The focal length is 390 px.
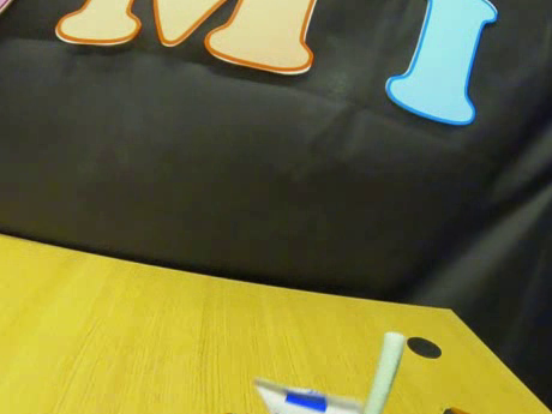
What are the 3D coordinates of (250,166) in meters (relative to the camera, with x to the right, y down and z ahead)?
(-0.038, -0.066, 0.545)

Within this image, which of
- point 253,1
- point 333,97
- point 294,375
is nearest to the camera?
point 294,375

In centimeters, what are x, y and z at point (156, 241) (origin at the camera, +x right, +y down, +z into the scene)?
(-18.3, 5.5, 56.3)

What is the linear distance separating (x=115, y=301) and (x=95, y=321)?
0.053 m

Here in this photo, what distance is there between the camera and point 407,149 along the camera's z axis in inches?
22.66

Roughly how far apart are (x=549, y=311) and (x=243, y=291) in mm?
615

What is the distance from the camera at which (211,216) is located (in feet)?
1.849

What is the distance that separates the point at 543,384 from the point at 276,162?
722mm

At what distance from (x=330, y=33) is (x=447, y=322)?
58.9cm

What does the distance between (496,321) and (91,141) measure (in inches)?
33.22

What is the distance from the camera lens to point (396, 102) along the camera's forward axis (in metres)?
0.545

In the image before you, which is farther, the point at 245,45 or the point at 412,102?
the point at 412,102

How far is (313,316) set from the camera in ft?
1.748

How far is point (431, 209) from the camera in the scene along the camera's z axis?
62.5 cm

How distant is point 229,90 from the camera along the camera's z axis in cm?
50.0

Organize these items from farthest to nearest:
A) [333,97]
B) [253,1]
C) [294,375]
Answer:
[333,97] > [253,1] > [294,375]

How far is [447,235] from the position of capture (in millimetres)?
655

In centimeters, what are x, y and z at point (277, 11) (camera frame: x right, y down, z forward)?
(-1.1, -30.8, 46.9)

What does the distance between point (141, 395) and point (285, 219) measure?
366 millimetres

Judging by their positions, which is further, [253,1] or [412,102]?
[412,102]

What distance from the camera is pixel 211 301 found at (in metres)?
0.500

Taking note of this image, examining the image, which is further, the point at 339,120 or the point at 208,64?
the point at 339,120

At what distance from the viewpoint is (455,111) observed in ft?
1.846
